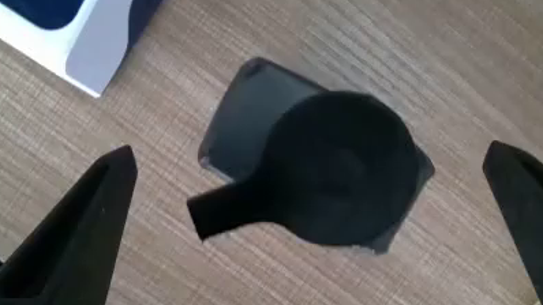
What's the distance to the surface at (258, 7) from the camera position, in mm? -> 221 millimetres
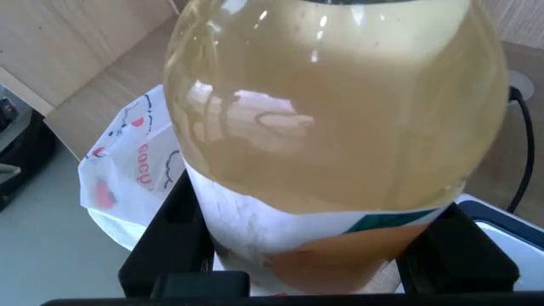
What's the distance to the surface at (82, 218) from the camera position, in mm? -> 1280 millimetres
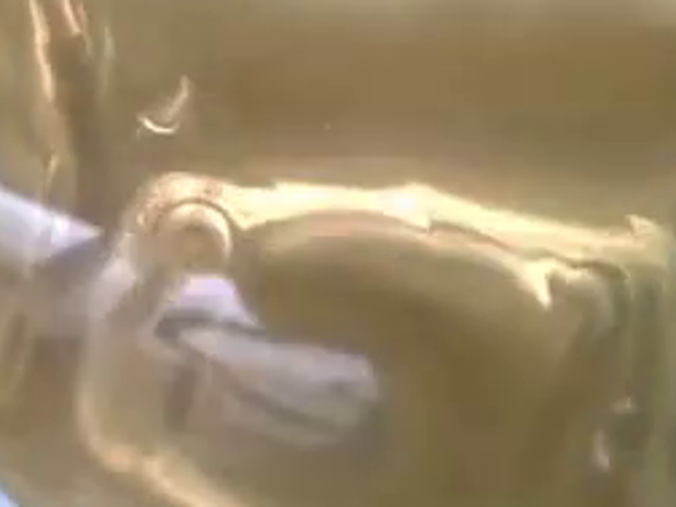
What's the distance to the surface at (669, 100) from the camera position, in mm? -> 211 millimetres
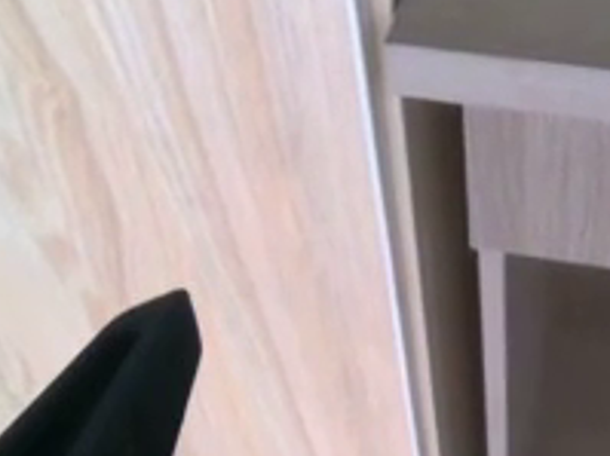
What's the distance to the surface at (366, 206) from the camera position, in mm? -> 540 millimetres
